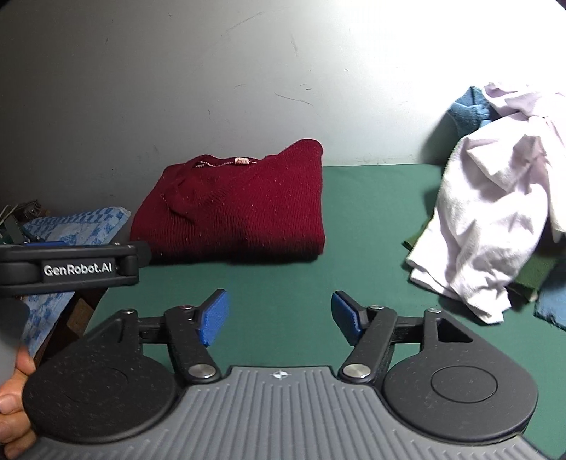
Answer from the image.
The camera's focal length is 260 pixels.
Q: depth check: pixel 149,64 vs pixel 330,264, which is farther
(1) pixel 149,64 (2) pixel 330,264
A: (1) pixel 149,64
Q: Give the depth of pixel 406,233 relative to the camera.
(1) 14.2 centimeters (2) 32.3 centimeters (3) 21.4 centimeters
A: (2) 32.3 centimeters
Q: Depth estimate for pixel 286,138, please.
(1) 211.4 centimeters (2) 45.3 centimeters (3) 97.9 centimeters
A: (2) 45.3 centimeters
Q: Estimate the real-world distance between pixel 299,261 and pixel 406,233.
(1) 8.0 centimeters (2) 4.3 centimeters (3) 14.8 centimeters (4) 27.4 centimeters
A: (3) 14.8 centimeters
Q: Can you tell if pixel 343,285 is closer to the camera than pixel 371,109?
(1) No (2) Yes
A: (2) Yes
Q: Tell me the distance between the camera and pixel 299,261.
(1) 11.0 centimeters (2) 18.6 centimeters (3) 31.5 centimeters (4) 6.5 centimeters
A: (3) 31.5 centimeters
Q: Please determine how far apart pixel 286,138 and pixel 343,285 are.
(1) 55.5 centimeters (2) 29.0 centimeters (3) 15.2 centimeters
A: (2) 29.0 centimeters
